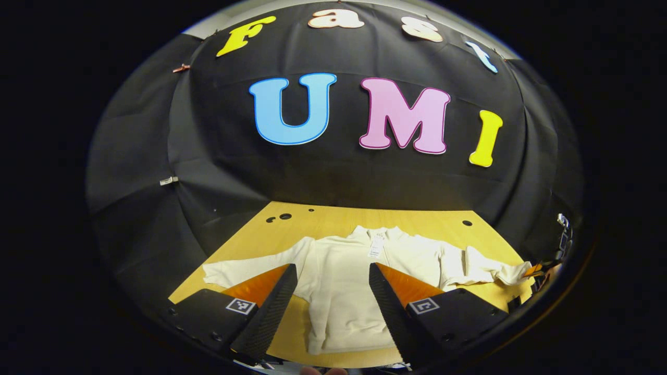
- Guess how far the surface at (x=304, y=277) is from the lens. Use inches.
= 13.7
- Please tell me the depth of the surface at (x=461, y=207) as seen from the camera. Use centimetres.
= 67.7
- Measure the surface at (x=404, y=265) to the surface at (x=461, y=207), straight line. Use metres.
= 0.567
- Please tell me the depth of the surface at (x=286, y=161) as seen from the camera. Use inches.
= 26.2
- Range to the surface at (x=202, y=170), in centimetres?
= 62.2
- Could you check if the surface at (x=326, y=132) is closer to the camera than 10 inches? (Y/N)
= N.
